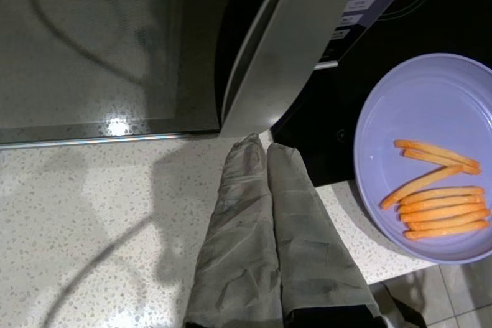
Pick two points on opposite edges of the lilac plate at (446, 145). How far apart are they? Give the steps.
Actual size ≈ 20.0 cm
Opposite edges: (446, 53), (446, 262)
Size in the image = 262 − 53 = 209 px
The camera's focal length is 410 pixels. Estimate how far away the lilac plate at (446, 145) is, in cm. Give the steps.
Distance = focal length × actual size / size in the image = 410 × 20.0 / 209 = 39.2 cm
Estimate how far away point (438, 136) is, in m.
0.41
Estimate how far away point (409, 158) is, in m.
0.40
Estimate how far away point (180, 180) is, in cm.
37.5
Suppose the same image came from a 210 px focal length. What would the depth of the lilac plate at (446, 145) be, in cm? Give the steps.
Distance = focal length × actual size / size in the image = 210 × 20.0 / 209 = 20.1 cm
